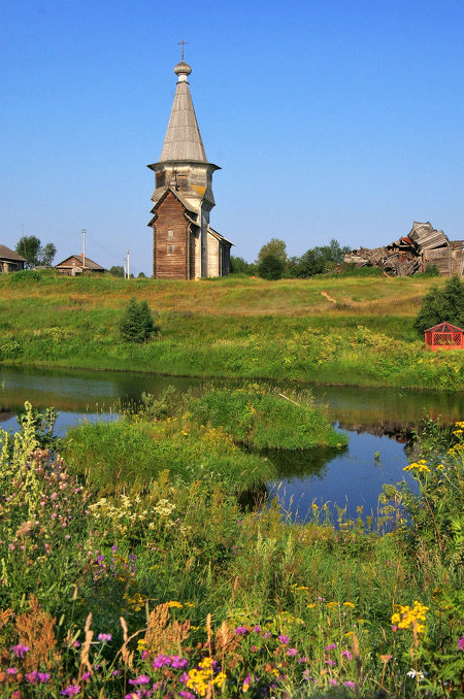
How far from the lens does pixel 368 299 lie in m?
42.0

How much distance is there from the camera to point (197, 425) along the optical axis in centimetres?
1476

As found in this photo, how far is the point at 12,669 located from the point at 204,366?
86.9 feet

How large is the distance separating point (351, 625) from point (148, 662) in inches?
74.8

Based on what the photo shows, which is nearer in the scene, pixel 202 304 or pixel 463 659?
pixel 463 659

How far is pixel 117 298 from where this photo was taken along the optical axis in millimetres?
43443

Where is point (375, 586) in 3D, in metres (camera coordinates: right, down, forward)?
(1.29, 2.12, 5.59)

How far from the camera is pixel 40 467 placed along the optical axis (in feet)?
20.0

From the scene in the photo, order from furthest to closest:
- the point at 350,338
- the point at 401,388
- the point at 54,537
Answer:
the point at 350,338, the point at 401,388, the point at 54,537

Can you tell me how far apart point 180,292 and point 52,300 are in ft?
29.1

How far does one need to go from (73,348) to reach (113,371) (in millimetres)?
4818

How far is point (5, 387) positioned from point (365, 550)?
1847 cm

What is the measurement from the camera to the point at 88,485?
8.98m

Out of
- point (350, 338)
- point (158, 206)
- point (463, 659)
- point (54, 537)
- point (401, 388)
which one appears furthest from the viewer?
point (158, 206)

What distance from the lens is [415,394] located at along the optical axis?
24.5m

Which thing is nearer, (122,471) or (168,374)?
(122,471)

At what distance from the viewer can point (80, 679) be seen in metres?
2.34

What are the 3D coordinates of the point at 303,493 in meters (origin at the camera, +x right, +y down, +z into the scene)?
(1.32, 2.65, 11.55)

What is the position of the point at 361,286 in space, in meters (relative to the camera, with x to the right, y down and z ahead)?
(9.53, -4.66, 46.84)

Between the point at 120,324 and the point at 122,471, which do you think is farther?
the point at 120,324

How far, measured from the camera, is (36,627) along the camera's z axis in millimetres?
2709

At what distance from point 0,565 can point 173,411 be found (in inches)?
481

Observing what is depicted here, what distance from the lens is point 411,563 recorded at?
638cm
